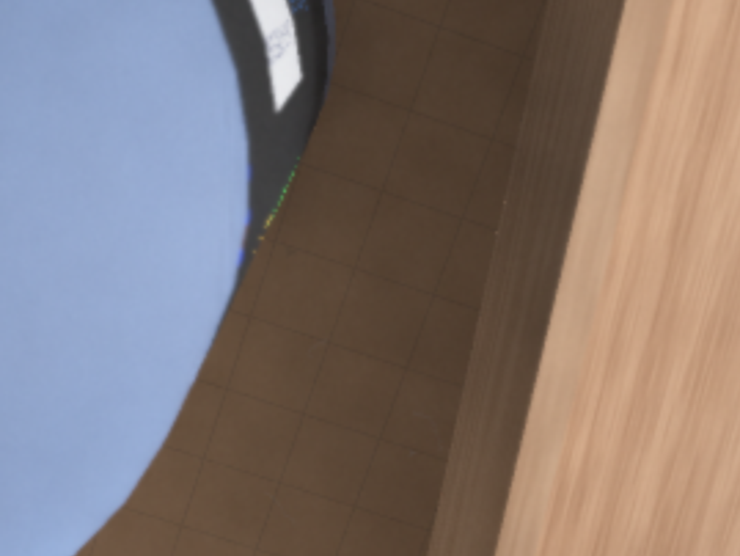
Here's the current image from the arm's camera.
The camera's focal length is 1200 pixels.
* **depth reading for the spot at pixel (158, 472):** 6.8 inches
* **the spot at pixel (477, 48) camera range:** 6.0 inches
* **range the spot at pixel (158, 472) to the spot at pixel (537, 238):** 3.0 inches
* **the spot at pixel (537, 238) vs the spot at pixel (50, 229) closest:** the spot at pixel (50, 229)
